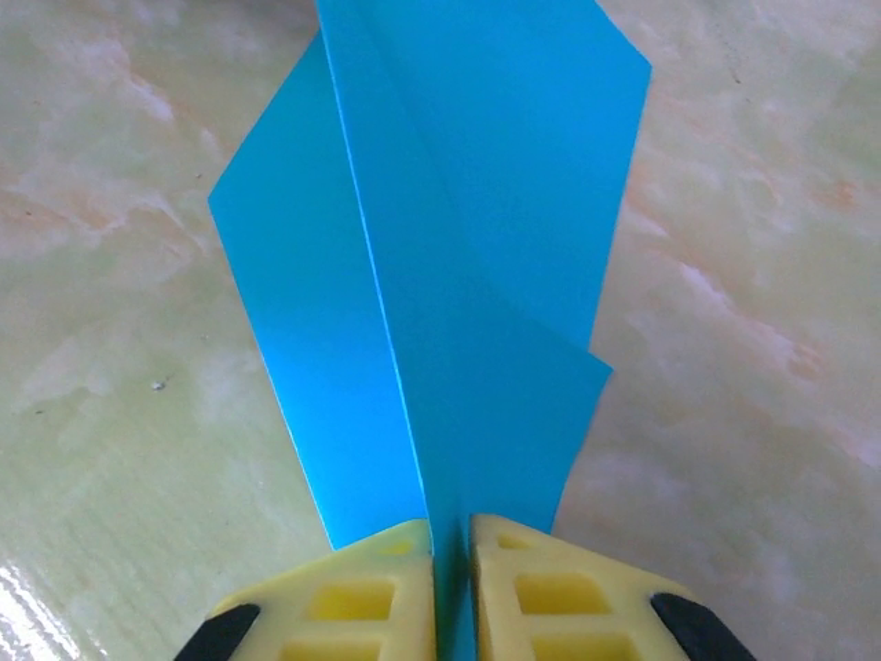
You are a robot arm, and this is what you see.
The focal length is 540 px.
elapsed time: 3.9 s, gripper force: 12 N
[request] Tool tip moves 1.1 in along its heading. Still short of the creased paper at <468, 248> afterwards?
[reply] yep
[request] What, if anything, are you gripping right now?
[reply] I'm gripping a folded piece of blue paper.
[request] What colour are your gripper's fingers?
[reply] They are yellow.
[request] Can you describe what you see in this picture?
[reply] A folded sheet of blue paper is pinched between two yellow gripper fingers above a glossy, marble-patterned surface.
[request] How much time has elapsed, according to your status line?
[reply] 3.9 s
